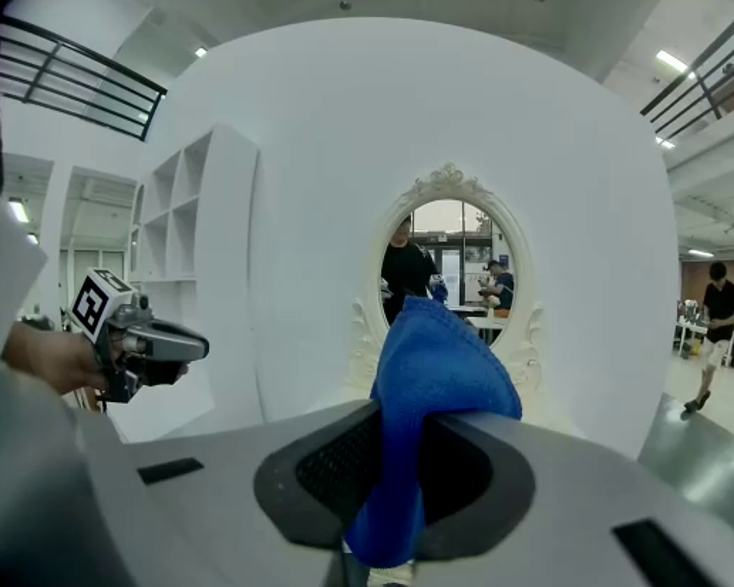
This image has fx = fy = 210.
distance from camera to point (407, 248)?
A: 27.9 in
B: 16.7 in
A
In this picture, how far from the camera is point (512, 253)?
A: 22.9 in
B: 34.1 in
A
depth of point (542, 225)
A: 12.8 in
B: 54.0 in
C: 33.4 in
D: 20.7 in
D
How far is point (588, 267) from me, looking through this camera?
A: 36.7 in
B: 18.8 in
B
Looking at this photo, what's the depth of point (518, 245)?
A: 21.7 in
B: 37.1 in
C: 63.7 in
A
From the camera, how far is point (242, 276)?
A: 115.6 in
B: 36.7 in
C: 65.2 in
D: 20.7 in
B
